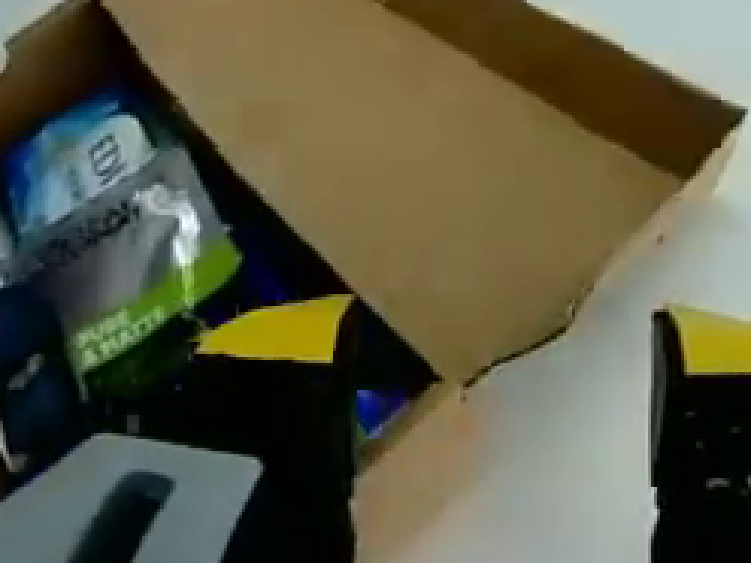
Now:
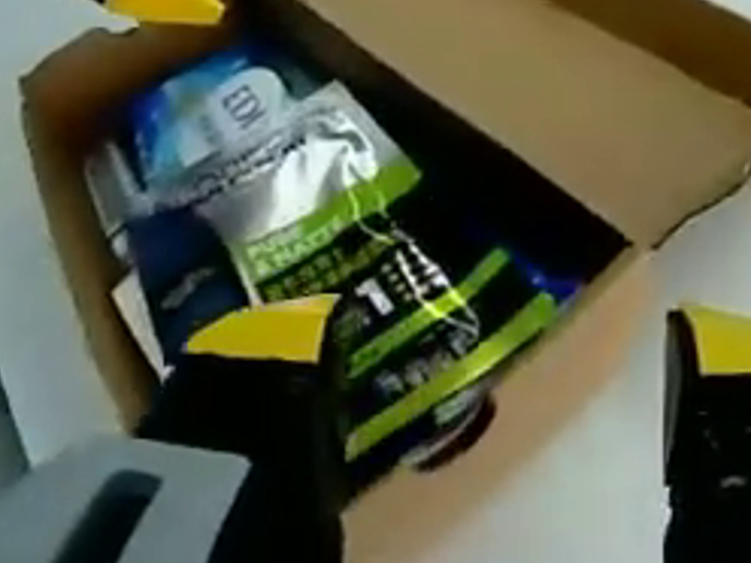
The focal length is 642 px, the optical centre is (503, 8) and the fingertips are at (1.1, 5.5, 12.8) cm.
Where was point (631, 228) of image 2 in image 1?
[441, 362]
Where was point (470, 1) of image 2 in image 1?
[345, 35]
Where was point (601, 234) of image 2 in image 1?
[413, 360]
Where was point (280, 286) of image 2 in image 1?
[102, 379]
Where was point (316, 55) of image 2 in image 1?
[172, 110]
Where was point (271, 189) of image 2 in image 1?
[104, 267]
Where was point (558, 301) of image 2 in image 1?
[370, 426]
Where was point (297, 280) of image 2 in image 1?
[120, 373]
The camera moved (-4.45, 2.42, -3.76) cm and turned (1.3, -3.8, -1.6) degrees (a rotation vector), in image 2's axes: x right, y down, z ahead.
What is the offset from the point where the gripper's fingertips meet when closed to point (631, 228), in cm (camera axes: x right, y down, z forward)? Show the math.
Same point in image 1: (441, 362)
Lens distortion: too large to triangulate
Estimated depth ≈ 17.7 cm
Right of the camera ≈ 3.7 cm
Down from the camera ≈ 6.4 cm
From the fingertips = (right, down, depth) - fingertips = (3.7, 6.4, 17.7) - (1.1, 5.5, 12.8) = (2.6, 0.9, 4.9) cm
If I closed now, would that point be between the fingertips? no
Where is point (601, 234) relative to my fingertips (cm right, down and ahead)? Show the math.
Same point in image 1: (413, 360)
Lens distortion: too large to triangulate
Estimated depth ≈ 18.2 cm
Right of the camera ≈ 2.9 cm
Down from the camera ≈ 6.7 cm
From the fingertips = (right, down, depth) - fingertips = (2.9, 6.7, 18.2) - (1.1, 5.5, 12.8) = (1.8, 1.2, 5.4) cm
If I closed now, would that point be between the fingertips? no
